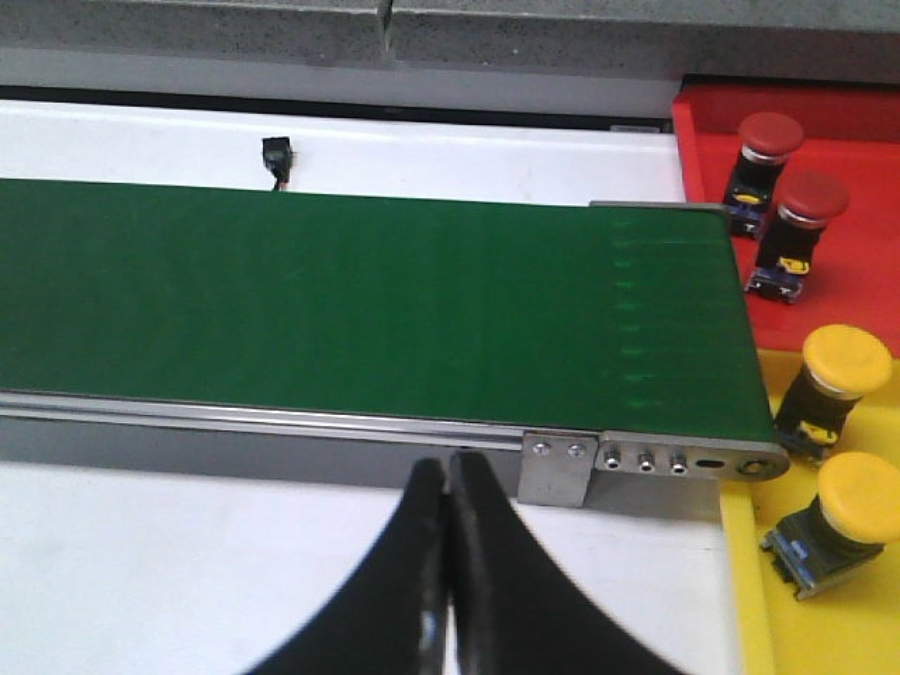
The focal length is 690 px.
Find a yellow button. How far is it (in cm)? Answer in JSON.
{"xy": [858, 481], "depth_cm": 27.6}
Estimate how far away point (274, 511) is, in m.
0.360
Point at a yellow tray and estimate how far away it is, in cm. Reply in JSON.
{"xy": [841, 632], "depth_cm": 31.2}
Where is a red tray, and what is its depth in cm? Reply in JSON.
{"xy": [851, 125], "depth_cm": 52.4}
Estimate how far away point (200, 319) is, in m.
0.350
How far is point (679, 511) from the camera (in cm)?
35.2
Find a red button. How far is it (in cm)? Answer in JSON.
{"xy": [774, 134], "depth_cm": 42.1}
